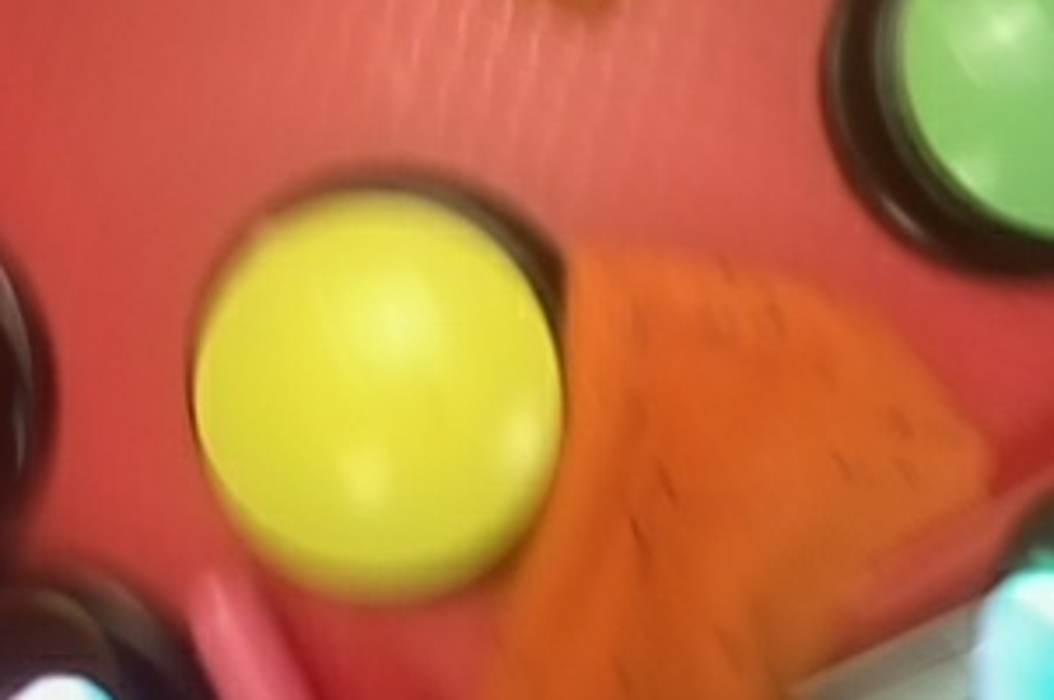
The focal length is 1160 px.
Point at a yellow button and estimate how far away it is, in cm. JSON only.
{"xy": [376, 365], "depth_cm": 22.2}
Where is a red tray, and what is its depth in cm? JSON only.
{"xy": [134, 5], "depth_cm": 26.3}
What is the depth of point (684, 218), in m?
0.255
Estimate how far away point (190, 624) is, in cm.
25.2
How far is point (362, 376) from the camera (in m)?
0.222
